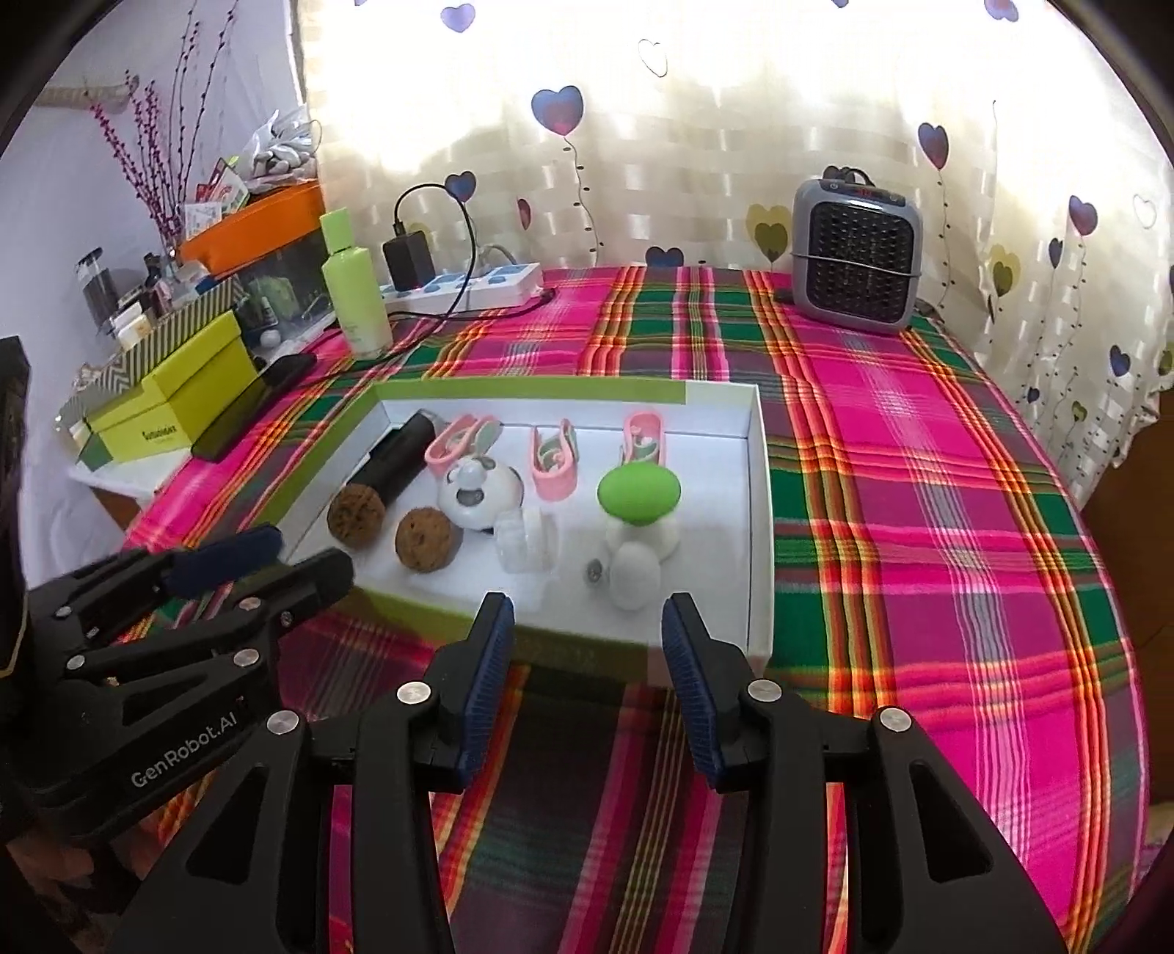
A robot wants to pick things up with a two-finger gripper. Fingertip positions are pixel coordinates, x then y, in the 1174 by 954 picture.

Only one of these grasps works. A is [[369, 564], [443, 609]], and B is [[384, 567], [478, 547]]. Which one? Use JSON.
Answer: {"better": "B", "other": "slips"}

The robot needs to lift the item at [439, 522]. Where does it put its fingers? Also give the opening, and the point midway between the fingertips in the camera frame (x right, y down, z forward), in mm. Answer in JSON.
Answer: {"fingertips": [[380, 556], [486, 547]], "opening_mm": 55, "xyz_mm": [-71, 27, 202]}

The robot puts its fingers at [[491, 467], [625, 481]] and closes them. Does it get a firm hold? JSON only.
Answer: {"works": false, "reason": "blocked"}

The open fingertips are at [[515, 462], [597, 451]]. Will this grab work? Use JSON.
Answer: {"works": true}

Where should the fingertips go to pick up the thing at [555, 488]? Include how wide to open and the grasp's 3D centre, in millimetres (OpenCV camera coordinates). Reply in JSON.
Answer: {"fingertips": [[515, 473], [597, 461]], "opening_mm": 44, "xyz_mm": [-14, -14, 236]}

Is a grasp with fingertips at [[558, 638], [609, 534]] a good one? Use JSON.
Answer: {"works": false, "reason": "misses"}

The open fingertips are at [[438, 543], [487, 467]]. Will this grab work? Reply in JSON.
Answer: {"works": false, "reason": "misses"}

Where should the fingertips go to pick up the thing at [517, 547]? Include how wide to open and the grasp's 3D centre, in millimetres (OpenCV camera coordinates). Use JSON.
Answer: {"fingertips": [[476, 559], [583, 565]], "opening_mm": 48, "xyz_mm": [-23, 30, 190]}

